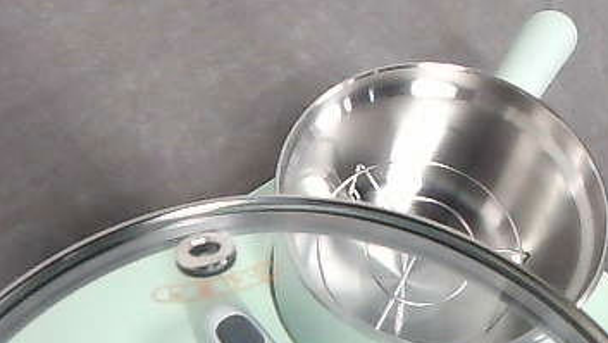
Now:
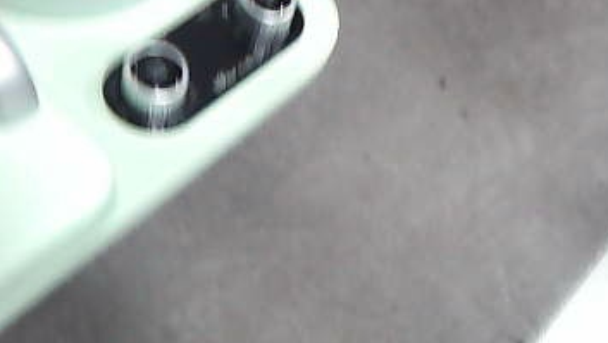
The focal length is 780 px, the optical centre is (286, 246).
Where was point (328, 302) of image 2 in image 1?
out of view
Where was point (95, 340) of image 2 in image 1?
out of view
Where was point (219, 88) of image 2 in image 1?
out of view
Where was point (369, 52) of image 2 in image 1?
out of view
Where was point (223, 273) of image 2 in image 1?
out of view
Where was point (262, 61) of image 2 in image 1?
out of view
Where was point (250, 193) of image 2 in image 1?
out of view
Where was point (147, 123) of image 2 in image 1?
out of view
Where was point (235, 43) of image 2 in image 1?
out of view
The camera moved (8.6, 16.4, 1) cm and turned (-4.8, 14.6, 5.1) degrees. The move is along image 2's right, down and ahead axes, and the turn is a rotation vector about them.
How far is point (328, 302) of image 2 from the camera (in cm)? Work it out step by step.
Same point in image 1: out of view, so can't triangulate
Estimated depth ≈ 44.6 cm
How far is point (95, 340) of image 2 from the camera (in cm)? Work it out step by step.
Same point in image 1: out of view, so can't triangulate
Estimated depth ≈ 40.5 cm
